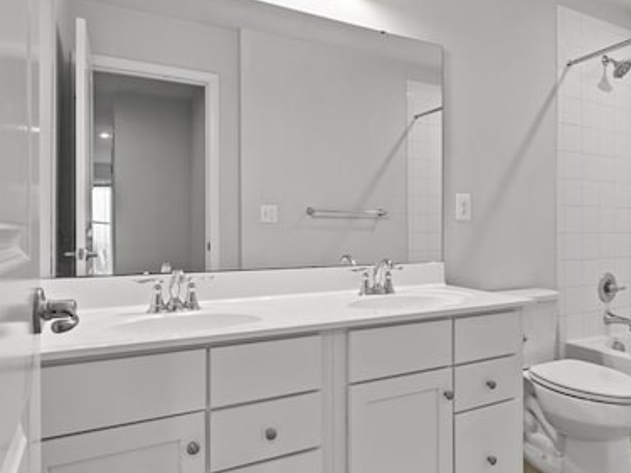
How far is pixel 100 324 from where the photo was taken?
4.75 ft

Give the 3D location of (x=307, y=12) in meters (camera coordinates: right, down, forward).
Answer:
(-0.02, -0.92, 1.91)

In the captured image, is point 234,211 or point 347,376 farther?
point 234,211

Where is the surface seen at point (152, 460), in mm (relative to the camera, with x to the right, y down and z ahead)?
(-373, 528, 1222)

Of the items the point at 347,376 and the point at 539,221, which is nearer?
the point at 347,376

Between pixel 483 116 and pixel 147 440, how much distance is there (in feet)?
6.41

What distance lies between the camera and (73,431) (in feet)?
3.82

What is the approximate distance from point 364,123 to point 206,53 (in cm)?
68

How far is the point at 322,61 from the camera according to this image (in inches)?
76.5

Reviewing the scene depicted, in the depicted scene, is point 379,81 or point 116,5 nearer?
point 116,5

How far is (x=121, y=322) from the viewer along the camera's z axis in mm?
1476

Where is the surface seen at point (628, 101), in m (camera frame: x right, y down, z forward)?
(2.00, -0.86, 2.68)

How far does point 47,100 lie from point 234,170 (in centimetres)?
59

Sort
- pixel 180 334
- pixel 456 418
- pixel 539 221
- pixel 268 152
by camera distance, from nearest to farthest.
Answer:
pixel 180 334, pixel 456 418, pixel 268 152, pixel 539 221

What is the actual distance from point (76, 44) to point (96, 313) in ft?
2.80

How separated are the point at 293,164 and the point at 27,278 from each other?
1300 millimetres

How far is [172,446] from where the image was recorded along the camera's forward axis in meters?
1.24

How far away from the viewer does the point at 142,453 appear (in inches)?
47.8

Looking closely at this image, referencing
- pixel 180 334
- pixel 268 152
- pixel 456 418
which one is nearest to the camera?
pixel 180 334

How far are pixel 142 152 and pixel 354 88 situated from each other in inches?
34.7

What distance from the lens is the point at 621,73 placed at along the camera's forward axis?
2.35 metres

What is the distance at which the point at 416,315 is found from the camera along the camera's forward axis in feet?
4.88

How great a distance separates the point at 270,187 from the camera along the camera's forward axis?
6.11ft
